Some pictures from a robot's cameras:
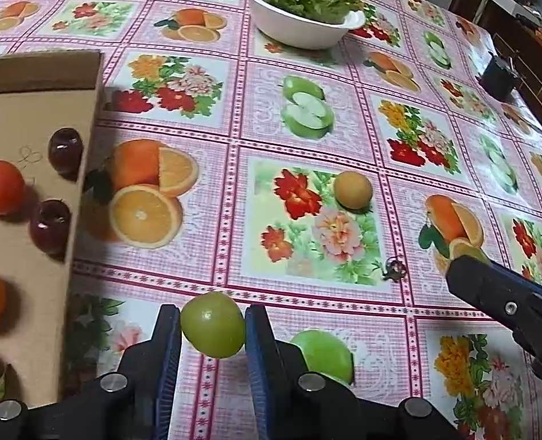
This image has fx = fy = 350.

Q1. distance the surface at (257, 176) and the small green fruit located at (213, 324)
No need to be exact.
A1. Around 150 millimetres.

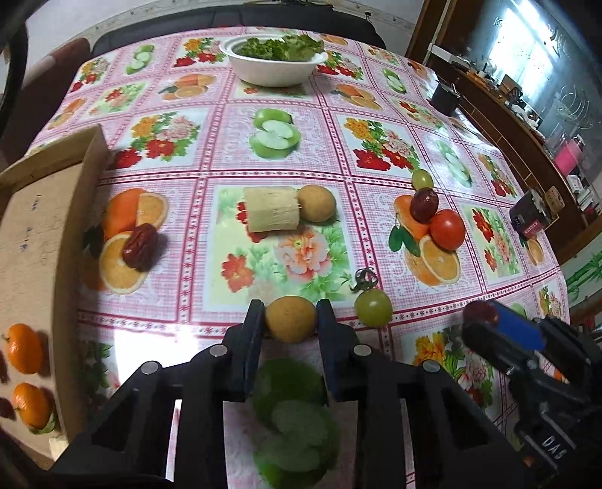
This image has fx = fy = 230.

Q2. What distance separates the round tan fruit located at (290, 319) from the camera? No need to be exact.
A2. About 110 millimetres.

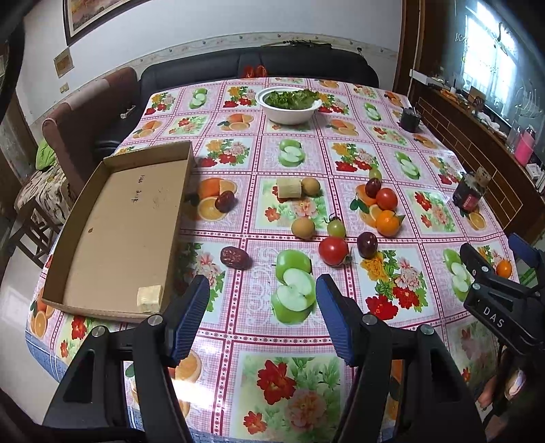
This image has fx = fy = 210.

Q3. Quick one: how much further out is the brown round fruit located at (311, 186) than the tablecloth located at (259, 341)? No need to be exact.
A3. The brown round fruit located at (311, 186) is farther by 106 millimetres.

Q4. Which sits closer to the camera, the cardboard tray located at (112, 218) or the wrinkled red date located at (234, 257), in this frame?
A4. I'd say the wrinkled red date.

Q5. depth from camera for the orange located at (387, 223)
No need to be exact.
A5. Around 231 millimetres.

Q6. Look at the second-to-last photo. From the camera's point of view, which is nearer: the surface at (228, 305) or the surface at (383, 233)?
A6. The surface at (228, 305) sits closer.

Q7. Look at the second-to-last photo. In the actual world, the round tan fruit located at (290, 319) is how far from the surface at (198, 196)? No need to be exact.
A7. Somewhere around 114 millimetres.

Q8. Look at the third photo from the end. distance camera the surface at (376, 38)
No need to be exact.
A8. The camera is 442 millimetres from the surface at (376, 38).

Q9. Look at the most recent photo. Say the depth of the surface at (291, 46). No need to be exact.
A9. It's 1149 millimetres away.

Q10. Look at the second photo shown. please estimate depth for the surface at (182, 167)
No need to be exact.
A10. The depth is 175 millimetres.

